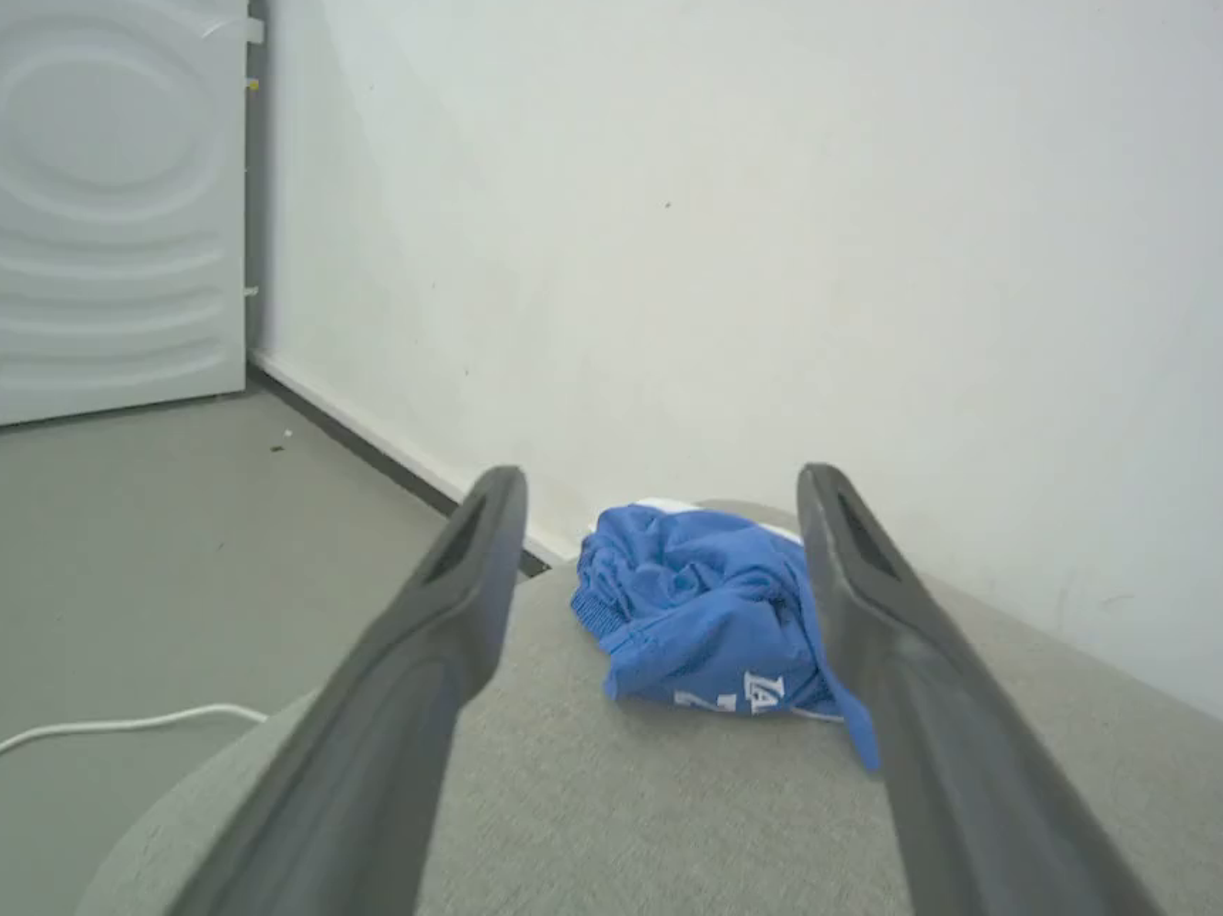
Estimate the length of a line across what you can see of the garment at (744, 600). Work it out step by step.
Physical span ≈ 9.7 cm
Opposite edges: (714, 710), (765, 526)
Span in the image = √((765 - 714)² + (710 - 526)²) = 191 px
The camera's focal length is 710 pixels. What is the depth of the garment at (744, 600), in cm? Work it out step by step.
Depth = focal length · physical span / span in the image = 710 · 9.7 / 191 = 36.1 cm
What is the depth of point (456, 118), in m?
0.969
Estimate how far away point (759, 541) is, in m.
0.379
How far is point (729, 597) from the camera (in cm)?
33.4
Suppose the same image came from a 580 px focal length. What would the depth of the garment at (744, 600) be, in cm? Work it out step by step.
Depth = focal length · physical span / span in the image = 580 · 9.7 / 191 = 29.5 cm
